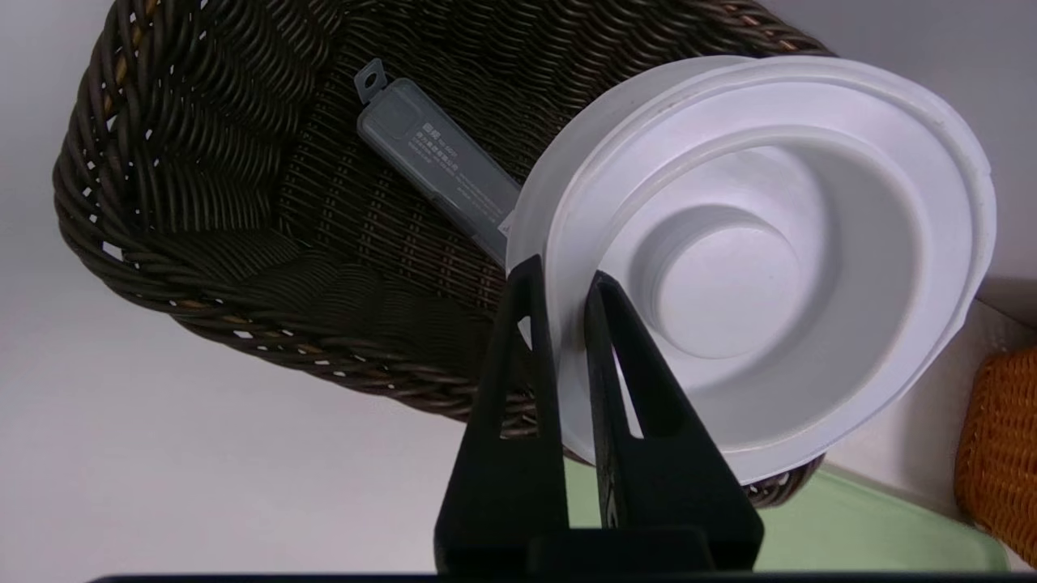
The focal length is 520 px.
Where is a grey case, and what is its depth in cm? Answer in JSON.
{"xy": [437, 173], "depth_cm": 25.0}
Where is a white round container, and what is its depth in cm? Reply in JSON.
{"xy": [761, 267], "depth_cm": 15.3}
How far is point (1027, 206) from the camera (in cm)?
29.0
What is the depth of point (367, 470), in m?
0.264
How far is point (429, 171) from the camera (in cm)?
25.0
